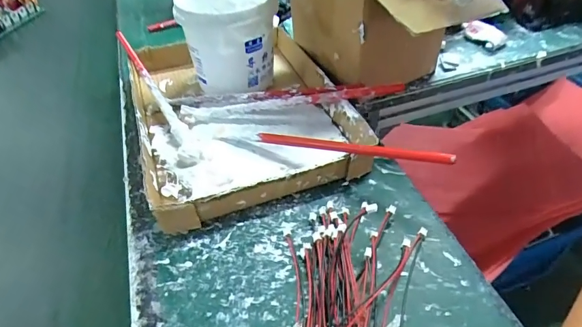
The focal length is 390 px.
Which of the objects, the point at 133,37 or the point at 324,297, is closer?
the point at 324,297

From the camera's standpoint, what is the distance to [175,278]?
0.338m

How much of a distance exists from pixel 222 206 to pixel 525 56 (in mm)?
468

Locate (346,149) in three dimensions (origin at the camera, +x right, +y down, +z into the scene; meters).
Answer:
(0.054, -0.014, 0.383)

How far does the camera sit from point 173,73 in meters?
0.579

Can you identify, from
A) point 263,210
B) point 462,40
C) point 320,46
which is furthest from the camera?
point 462,40

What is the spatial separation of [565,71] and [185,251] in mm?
603

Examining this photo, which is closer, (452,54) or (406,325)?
(406,325)

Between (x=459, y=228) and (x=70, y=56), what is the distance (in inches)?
33.54

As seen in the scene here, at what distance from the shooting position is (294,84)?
1.782 ft

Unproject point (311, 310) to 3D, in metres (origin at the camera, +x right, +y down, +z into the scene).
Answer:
(0.016, 0.116, 0.308)

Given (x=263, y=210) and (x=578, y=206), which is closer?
(x=263, y=210)

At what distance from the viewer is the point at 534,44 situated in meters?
0.563

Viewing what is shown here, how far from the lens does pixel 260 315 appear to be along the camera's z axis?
312mm

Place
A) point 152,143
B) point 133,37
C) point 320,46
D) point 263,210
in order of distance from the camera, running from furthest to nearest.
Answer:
1. point 133,37
2. point 320,46
3. point 152,143
4. point 263,210

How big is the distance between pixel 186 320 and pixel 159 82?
14.92 inches

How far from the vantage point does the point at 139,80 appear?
0.525 m

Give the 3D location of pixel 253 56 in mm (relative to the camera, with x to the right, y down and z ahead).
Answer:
(-48, -135, 491)

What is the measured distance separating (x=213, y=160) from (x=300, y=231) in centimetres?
13.2

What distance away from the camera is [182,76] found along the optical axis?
0.572 meters

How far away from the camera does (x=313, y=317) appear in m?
0.304

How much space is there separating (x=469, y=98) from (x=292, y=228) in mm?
359

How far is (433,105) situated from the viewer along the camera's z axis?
0.554 metres
